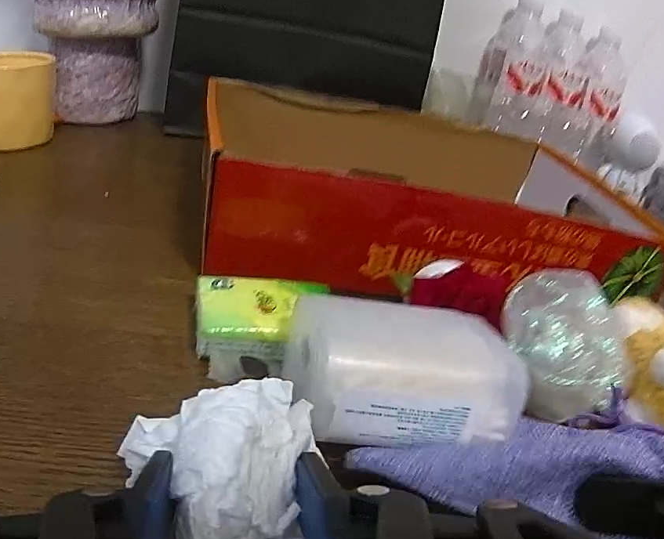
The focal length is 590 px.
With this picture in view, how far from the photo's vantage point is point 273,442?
0.133 meters

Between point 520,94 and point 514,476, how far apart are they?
579 mm

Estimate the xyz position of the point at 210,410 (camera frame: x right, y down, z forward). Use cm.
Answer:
(-2.9, 3.4, 13.5)

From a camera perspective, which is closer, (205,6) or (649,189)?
(205,6)

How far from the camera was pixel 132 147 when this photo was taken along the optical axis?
503 millimetres

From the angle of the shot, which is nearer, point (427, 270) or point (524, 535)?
point (524, 535)

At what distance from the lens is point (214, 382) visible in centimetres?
24.2

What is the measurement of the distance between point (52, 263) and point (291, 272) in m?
0.133

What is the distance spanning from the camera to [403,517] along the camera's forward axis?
9.1cm

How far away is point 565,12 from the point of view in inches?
25.38

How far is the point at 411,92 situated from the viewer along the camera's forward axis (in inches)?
22.66

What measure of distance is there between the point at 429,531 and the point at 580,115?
0.713 metres

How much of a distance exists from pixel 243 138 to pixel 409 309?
1.014ft

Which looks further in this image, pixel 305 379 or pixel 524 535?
pixel 305 379

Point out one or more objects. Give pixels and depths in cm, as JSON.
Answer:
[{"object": "crumpled tissue", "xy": [241, 470], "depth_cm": 12.4}]

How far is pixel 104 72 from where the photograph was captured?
0.527 meters

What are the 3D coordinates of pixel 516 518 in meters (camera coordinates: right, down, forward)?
(0.033, 0.041, 0.091)

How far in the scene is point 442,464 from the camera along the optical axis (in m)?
0.187
